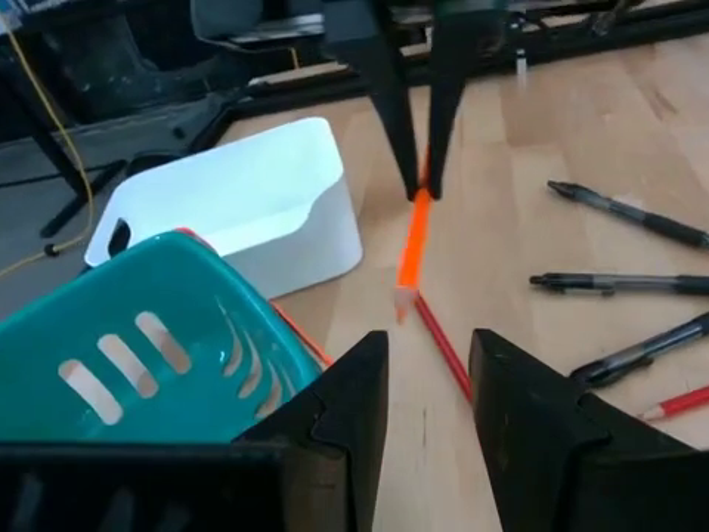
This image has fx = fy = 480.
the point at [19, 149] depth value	381.8 centimetres
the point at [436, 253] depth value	37.7 centimetres
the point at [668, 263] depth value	30.4 centimetres
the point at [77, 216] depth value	274.2 centimetres
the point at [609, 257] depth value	32.2 centimetres
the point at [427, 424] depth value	26.7 centimetres
